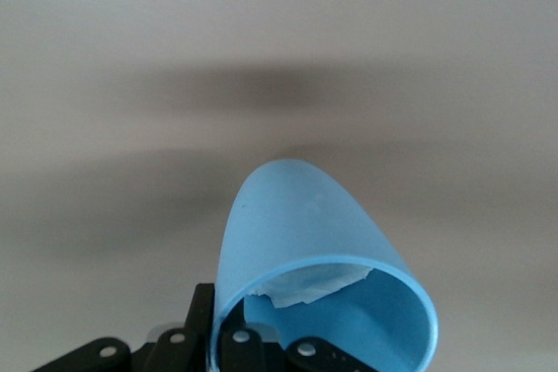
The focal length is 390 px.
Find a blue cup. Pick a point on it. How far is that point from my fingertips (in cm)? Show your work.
Where the fingertips would meet: pixel (218, 307), depth ≈ 16.4 cm
Blue cup: pixel (299, 244), depth ≈ 12.8 cm
Forward = object depth − fingertip depth = 12.8 − 16.4 = -3.6 cm
Right of the fingertips ≈ 2.9 cm
Down from the fingertips ≈ -3.4 cm
Total distance = √(forward² + right² + down²) = √((-3.6)² + 2.9² + (-3.4)²) = 5.7 cm
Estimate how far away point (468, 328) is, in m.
0.365
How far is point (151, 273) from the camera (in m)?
0.314
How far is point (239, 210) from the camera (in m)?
0.177
